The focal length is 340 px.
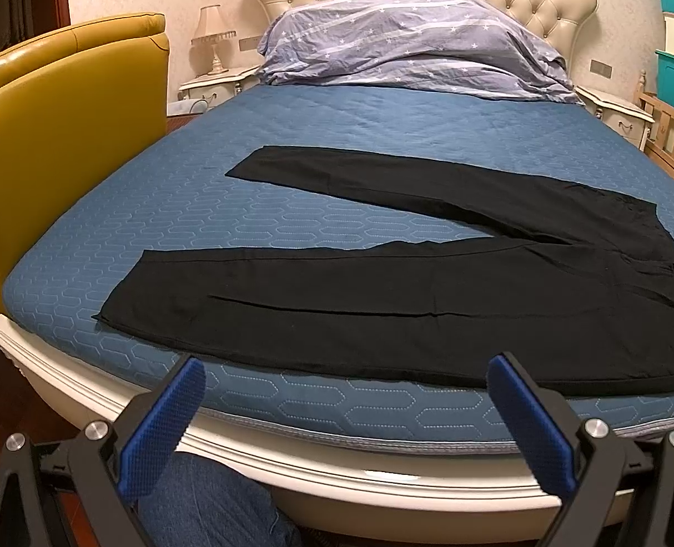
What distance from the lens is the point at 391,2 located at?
3.720 ft

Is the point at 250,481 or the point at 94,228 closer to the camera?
the point at 250,481

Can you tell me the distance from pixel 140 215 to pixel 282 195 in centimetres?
29.5

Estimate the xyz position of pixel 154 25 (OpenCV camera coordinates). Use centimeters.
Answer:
(-55.6, -73.2, 71.0)

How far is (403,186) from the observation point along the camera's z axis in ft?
1.865

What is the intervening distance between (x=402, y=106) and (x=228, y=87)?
117.8cm

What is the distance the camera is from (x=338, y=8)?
121.0 centimetres

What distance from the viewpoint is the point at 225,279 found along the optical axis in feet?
1.412

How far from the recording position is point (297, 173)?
655mm

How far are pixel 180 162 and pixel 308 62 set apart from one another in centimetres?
92.4

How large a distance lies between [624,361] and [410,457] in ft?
0.883

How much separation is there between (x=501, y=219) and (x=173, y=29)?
2115 mm

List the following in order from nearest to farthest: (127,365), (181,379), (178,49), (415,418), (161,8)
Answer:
(181,379), (415,418), (127,365), (161,8), (178,49)

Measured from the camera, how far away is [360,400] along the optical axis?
1.002ft

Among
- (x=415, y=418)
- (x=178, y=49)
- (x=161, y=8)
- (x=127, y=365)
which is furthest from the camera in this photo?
(x=178, y=49)

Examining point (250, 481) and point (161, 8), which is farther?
point (161, 8)

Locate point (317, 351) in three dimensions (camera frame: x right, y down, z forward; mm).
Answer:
(-19, 78, 337)

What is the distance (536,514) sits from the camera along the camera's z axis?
274 mm

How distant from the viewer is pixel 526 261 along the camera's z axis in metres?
0.415

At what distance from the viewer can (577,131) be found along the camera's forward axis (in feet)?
3.045

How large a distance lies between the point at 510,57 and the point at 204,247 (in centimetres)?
139.6

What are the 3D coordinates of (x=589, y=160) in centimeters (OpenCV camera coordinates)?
(71.8, -31.6, 73.6)

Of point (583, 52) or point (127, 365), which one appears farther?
point (583, 52)
